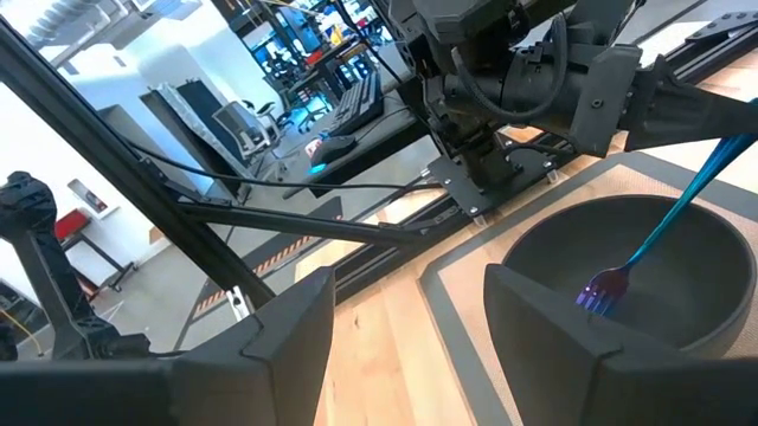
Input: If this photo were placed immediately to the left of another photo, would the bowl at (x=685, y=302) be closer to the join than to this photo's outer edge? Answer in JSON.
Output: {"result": "yes"}
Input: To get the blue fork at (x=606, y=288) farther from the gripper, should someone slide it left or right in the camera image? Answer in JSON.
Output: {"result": "right"}
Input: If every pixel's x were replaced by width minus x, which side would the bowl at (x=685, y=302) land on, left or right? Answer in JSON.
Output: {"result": "left"}
